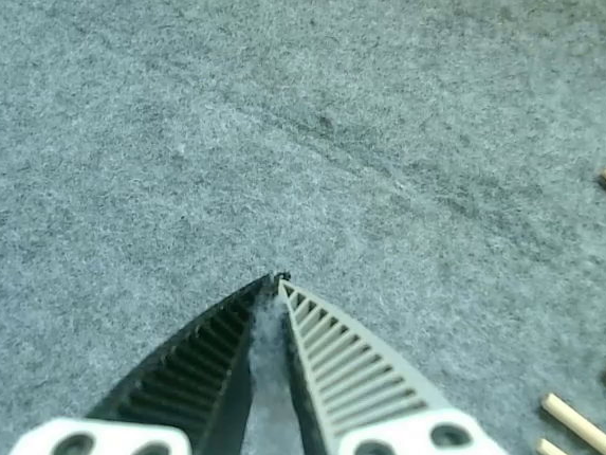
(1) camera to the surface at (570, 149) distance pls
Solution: ~0.188 m
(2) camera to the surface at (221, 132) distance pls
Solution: ~0.195 m
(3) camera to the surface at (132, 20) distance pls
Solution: ~0.212 m
